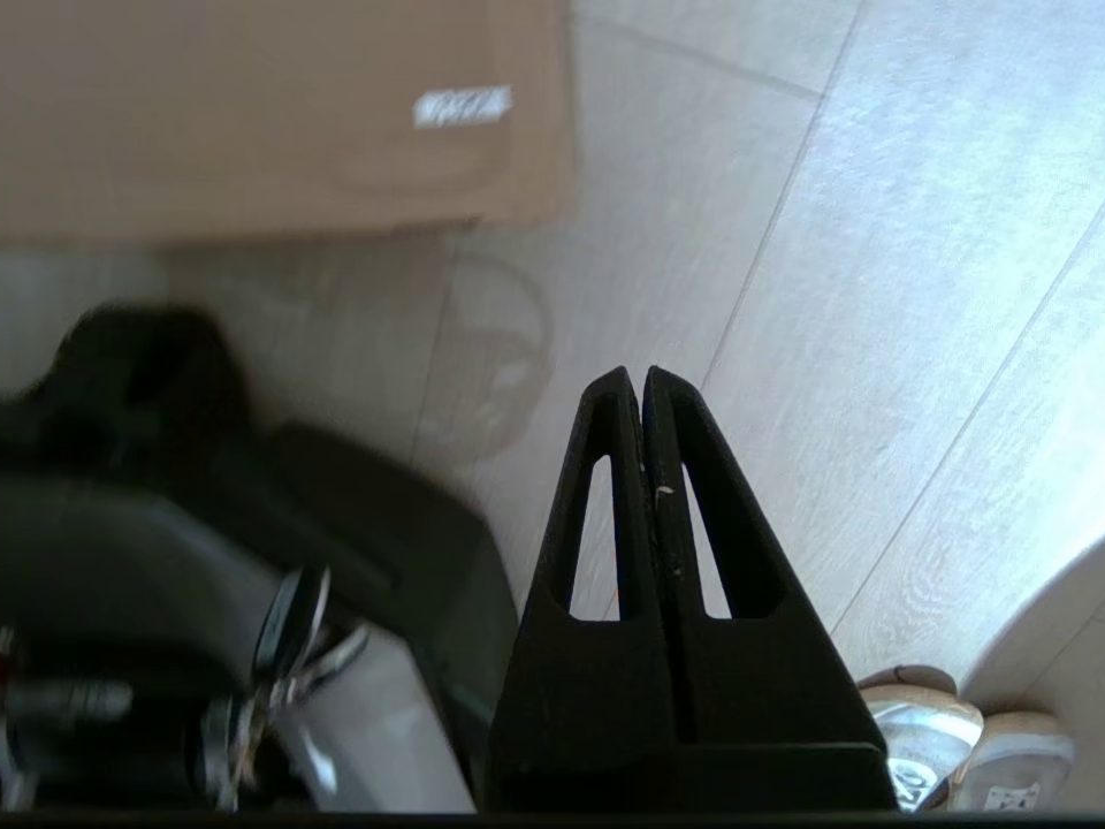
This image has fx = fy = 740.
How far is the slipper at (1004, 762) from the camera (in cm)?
70.5
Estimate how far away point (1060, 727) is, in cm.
68.1
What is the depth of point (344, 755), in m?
0.428
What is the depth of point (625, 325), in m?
0.538
